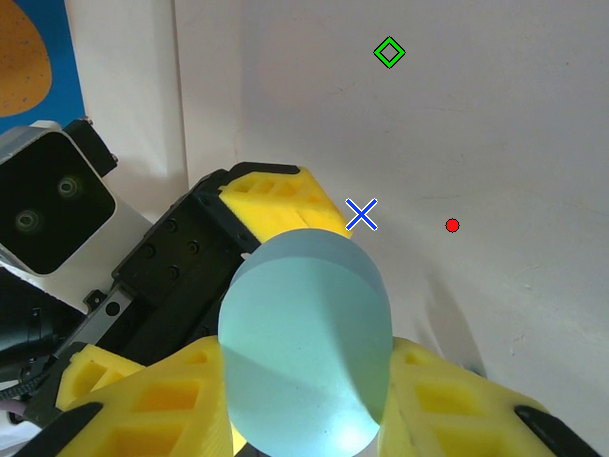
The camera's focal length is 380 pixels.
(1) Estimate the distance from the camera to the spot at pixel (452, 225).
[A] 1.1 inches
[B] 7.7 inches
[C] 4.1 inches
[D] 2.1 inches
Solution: B
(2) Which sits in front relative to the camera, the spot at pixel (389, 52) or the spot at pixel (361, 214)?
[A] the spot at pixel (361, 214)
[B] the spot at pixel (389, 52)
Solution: B
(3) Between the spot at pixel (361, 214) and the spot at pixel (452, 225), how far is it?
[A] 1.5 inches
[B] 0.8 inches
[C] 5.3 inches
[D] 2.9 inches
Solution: D
